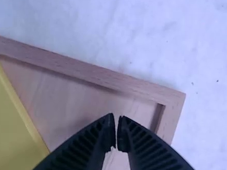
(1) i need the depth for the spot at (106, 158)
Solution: The distance between the lens and the spot at (106, 158) is 14.1 centimeters.
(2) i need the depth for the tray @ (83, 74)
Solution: The distance between the lens and the tray @ (83, 74) is 13.9 centimeters.
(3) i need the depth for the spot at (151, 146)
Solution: The distance between the lens and the spot at (151, 146) is 9.7 centimeters.
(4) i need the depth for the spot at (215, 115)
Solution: The distance between the lens and the spot at (215, 115) is 13.9 centimeters.
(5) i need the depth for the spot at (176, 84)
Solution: The distance between the lens and the spot at (176, 84) is 13.9 centimeters.
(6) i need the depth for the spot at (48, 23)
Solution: The distance between the lens and the spot at (48, 23) is 14.1 centimeters.
